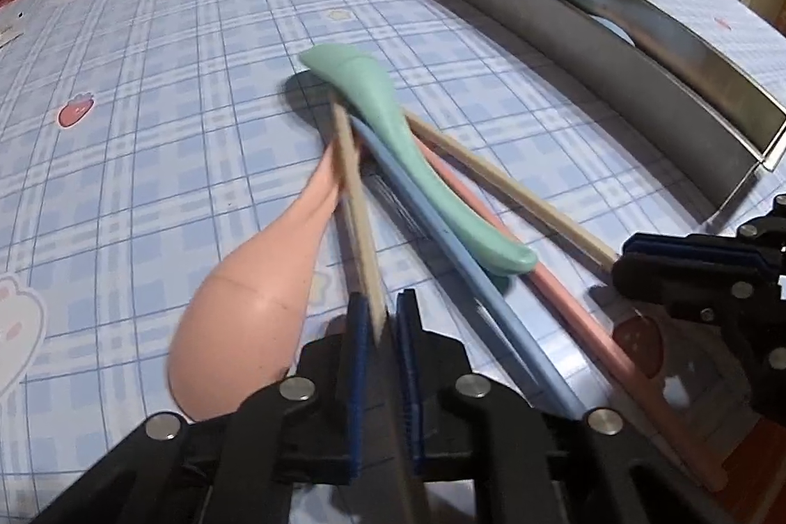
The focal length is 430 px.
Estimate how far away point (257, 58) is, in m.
0.227
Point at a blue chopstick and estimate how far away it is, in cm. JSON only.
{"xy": [535, 362], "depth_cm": 11.5}
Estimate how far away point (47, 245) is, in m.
0.142
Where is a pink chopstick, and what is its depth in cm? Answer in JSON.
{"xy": [585, 327], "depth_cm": 12.7}
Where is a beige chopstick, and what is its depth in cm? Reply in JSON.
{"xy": [411, 490], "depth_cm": 9.9}
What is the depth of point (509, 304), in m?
0.138
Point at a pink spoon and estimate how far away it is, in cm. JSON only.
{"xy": [237, 337], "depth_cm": 10.8}
